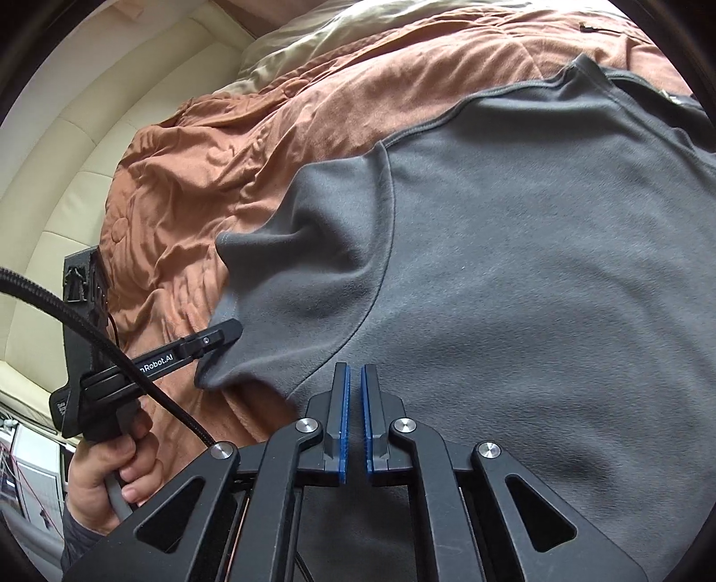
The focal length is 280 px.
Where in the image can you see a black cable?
[112, 353]

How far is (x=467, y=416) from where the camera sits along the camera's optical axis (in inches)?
4.21

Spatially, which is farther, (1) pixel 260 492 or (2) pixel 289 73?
(2) pixel 289 73

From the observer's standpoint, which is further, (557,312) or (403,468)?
(557,312)

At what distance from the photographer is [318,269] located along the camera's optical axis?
199 millimetres

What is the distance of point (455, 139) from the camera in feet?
0.53

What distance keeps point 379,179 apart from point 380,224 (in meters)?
0.04

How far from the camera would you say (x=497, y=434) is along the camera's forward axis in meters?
0.10

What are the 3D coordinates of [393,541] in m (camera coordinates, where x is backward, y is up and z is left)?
(-0.097, -0.114, -0.018)

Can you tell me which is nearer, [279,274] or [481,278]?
[481,278]

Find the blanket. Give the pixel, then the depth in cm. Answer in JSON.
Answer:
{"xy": [188, 188], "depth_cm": 38.0}

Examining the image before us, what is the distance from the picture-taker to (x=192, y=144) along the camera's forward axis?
0.43 m

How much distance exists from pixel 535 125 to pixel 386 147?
111 millimetres

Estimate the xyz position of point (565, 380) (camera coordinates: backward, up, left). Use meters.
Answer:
(-0.092, -0.033, -0.089)

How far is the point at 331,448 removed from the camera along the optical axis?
78 millimetres

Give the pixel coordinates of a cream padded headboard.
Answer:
(67, 148)

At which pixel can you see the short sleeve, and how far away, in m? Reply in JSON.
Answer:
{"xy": [304, 250], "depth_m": 0.212}

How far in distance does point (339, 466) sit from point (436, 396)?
62 millimetres

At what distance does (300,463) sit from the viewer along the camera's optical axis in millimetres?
72

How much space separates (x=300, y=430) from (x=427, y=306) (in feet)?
0.29

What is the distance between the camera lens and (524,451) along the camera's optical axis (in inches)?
3.47
